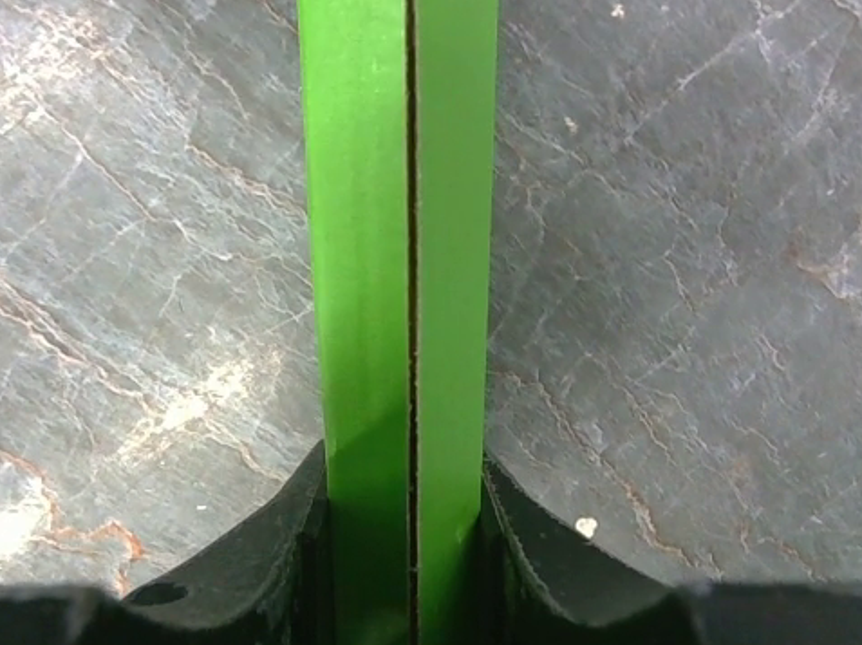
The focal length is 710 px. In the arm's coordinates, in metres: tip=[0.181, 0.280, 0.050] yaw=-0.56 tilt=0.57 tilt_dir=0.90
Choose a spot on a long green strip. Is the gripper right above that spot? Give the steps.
Long green strip: pixel (398, 102)
Spot straight below the gripper: (401, 456)
Gap right in the picture ≈ -0.003 m
Gap up in the picture ≈ 0.068 m
Picture right, in the arm's axes = (cos(yaw), sin(yaw)) = (cos(-0.56), sin(-0.56)) = (0.847, -0.531)
Picture up, in the arm's axes = (-sin(yaw), cos(yaw)) = (0.531, 0.847)
Move = gap right * picture right + gap up * picture up = -0.003 * (0.847, -0.531) + 0.068 * (0.531, 0.847) = (0.034, 0.059) m
Target = tip + move = (0.181, 0.280) + (0.034, 0.059) = (0.215, 0.339) m
Length of the move = sqrt(0.034^2 + 0.059^2) = 0.068 m
Lined up (within 0.02 m)? 0.068 >= 0.02, so no
